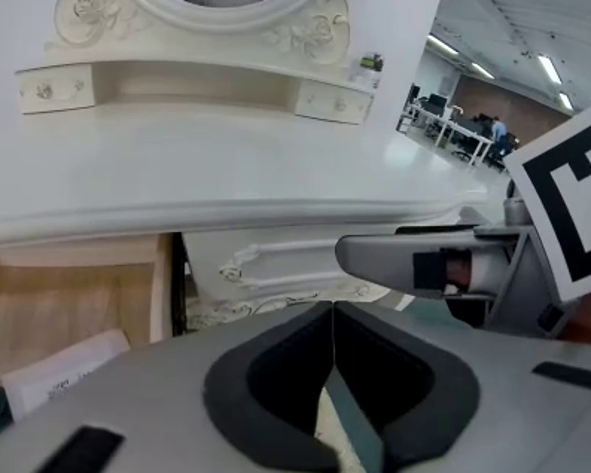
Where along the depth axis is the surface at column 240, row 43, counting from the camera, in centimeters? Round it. 37 cm.
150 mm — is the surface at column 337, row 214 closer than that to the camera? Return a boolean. False
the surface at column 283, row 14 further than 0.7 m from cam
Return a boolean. False
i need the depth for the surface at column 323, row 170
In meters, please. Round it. 0.25 m.
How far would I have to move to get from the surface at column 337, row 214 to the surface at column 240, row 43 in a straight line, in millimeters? 437 mm.
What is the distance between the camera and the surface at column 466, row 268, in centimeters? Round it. 9 cm.
